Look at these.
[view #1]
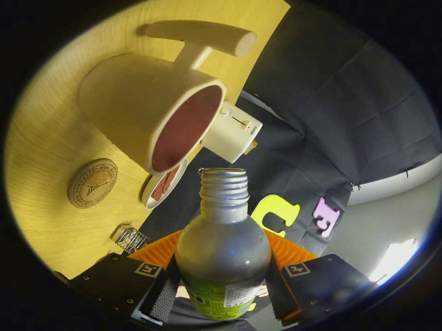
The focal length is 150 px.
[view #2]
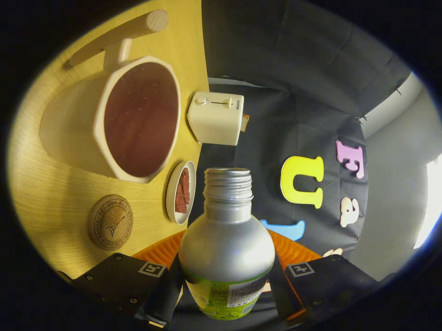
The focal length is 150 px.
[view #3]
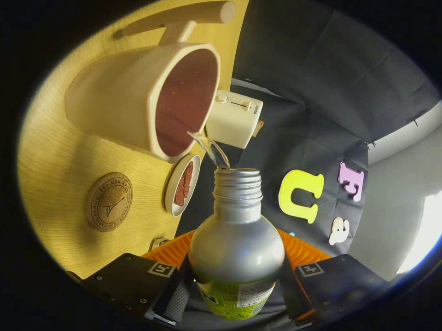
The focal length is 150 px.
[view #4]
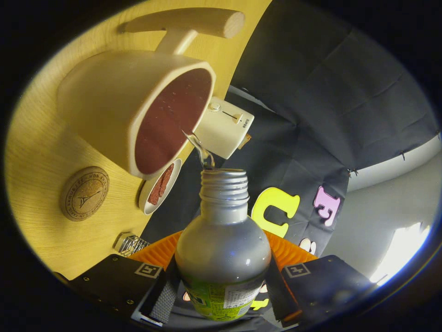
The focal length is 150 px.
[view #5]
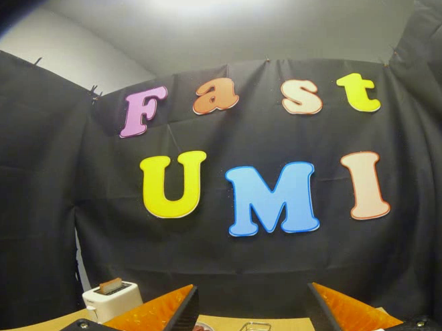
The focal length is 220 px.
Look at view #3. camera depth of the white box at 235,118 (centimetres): 38.3
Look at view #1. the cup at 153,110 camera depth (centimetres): 5.4
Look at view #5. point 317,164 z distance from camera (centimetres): 77.1
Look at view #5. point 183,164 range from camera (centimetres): 90.8
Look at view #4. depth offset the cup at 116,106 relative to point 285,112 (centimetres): -83.4
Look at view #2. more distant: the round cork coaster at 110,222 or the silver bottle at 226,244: round cork coaster
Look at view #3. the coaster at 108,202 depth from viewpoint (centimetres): 13.1
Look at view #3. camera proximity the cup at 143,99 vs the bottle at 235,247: cup
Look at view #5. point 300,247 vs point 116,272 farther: point 116,272
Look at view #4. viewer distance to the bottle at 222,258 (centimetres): 6.9
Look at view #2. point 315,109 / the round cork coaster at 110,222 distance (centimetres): 120.8
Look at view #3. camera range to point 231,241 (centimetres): 7.5
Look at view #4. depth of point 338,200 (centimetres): 97.3
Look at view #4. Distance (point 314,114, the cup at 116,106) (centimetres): 102.9
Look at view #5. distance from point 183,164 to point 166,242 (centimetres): 37.6
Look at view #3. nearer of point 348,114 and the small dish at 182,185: small dish at 182,185
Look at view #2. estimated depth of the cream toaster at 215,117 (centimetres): 38.0
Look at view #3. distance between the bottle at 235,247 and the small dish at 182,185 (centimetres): 30.5
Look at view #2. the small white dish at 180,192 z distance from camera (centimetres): 34.8
